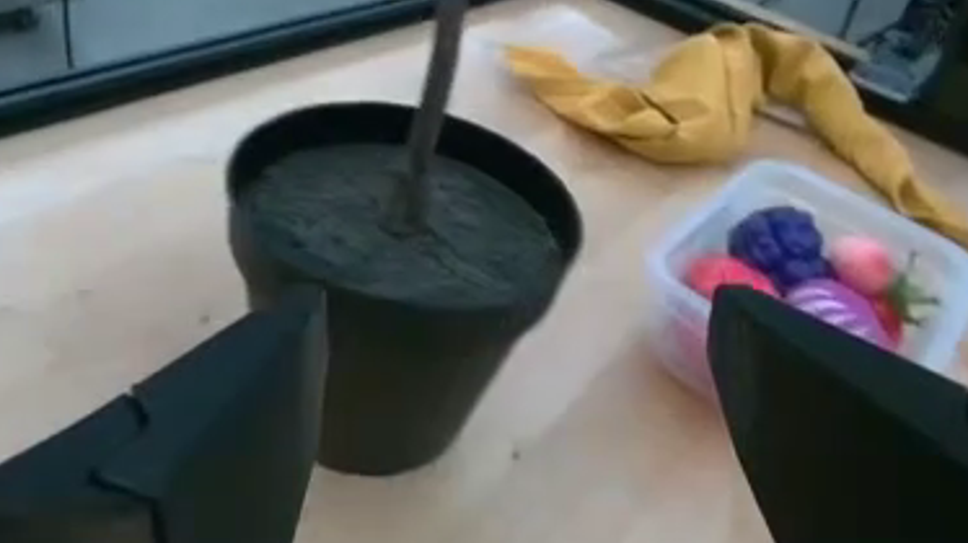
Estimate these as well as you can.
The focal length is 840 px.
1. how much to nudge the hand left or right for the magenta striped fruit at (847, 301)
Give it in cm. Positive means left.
-16.6
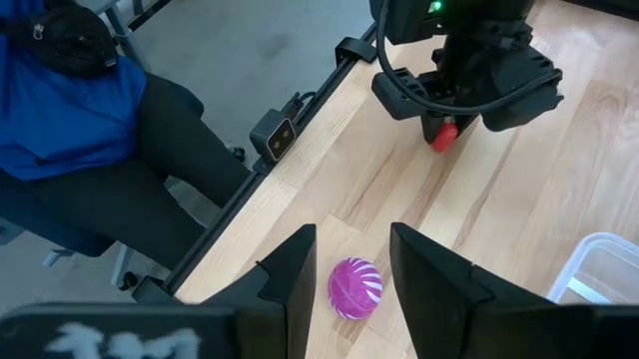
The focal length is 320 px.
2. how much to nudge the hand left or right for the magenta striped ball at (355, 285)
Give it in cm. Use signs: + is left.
-2.2
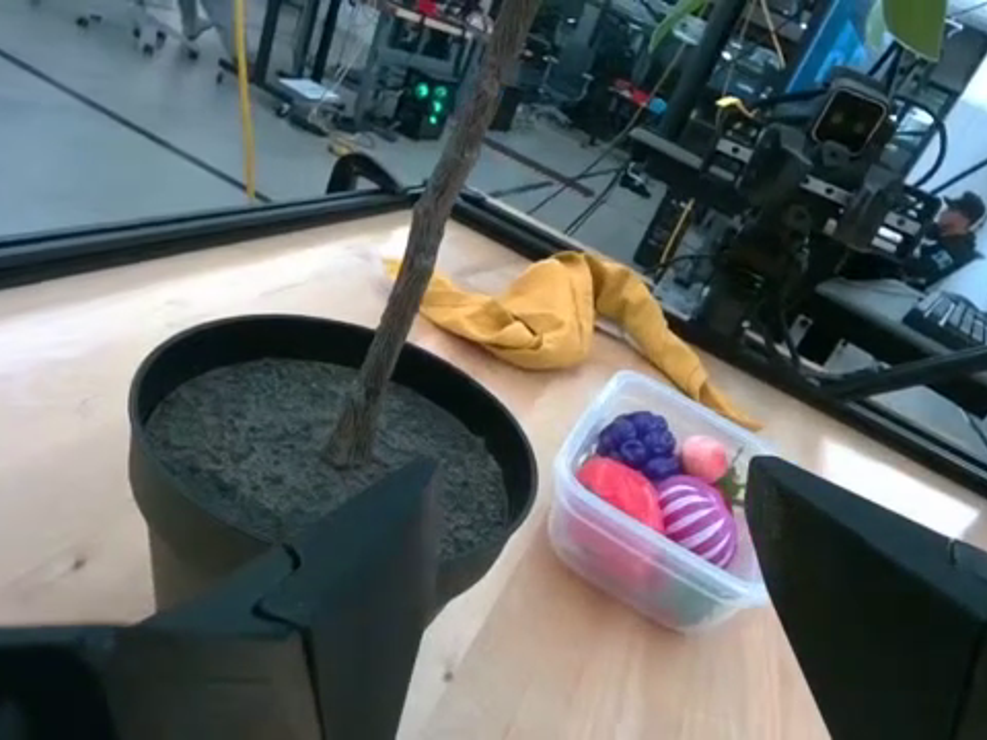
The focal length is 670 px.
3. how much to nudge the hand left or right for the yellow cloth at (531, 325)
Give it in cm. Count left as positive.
+1.8
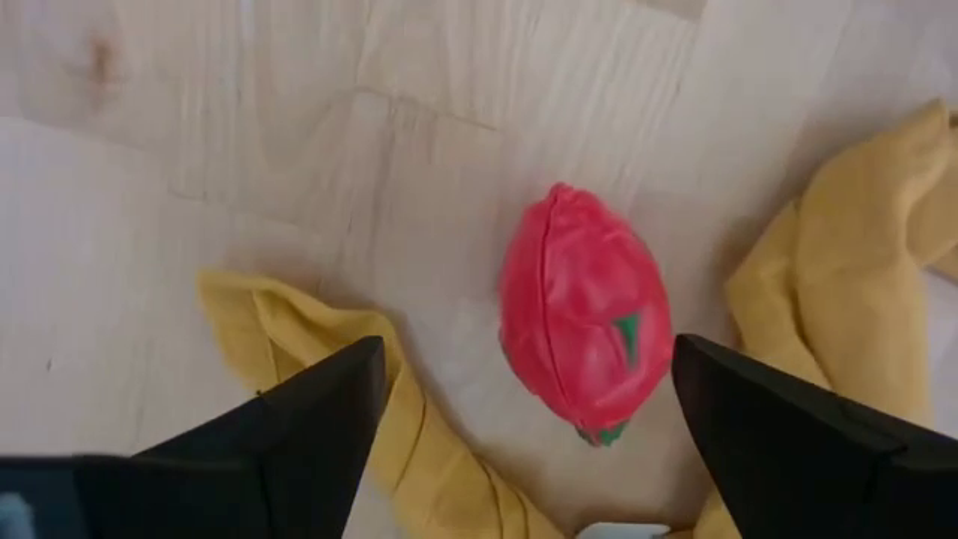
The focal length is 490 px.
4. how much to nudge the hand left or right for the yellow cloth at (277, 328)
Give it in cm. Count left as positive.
+7.2
